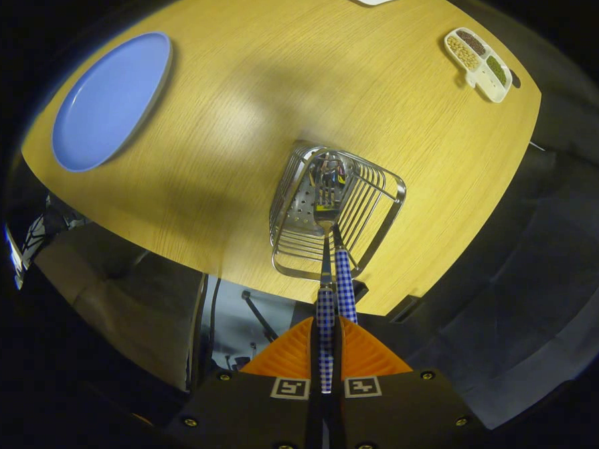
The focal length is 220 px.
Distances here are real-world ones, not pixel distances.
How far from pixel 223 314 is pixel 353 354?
1.158 meters

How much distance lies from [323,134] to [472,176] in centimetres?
23.7

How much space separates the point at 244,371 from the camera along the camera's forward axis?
2.88 inches

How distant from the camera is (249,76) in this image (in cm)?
17.0

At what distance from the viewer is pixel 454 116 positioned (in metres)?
0.207

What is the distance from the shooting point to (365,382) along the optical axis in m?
0.058

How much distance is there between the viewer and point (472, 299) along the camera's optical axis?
1.401 ft

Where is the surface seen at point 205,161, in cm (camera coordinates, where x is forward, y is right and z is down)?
(20.4, -9.8, -7.4)

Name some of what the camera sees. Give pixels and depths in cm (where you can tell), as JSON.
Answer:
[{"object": "white divided dish", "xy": [478, 62]}, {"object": "wooden table", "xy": [270, 105], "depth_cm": 18.9}, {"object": "wire cutlery holder", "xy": [304, 204]}, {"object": "blue plate", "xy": [108, 99]}]

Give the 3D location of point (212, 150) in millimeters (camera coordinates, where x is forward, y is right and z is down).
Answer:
(200, -90, -86)

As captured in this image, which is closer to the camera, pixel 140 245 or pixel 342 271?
pixel 342 271

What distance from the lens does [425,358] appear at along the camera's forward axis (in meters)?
0.461

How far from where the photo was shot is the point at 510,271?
347 millimetres

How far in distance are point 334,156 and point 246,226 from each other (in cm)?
12.7

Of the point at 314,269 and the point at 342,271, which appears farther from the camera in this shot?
the point at 314,269

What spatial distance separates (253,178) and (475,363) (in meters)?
0.710

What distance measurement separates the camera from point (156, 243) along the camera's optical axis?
8.92 inches

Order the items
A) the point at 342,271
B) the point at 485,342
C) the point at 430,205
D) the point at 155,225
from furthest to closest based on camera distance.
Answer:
the point at 485,342
the point at 430,205
the point at 155,225
the point at 342,271
